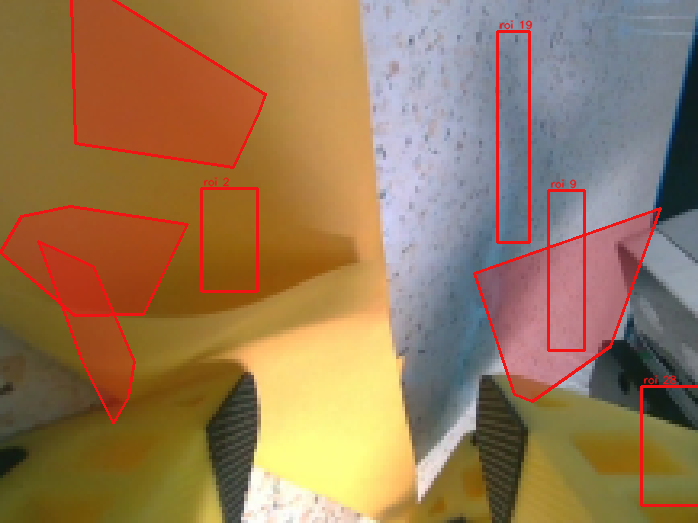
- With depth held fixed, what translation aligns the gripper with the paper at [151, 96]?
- left 30 millimetres, up 55 millimetres
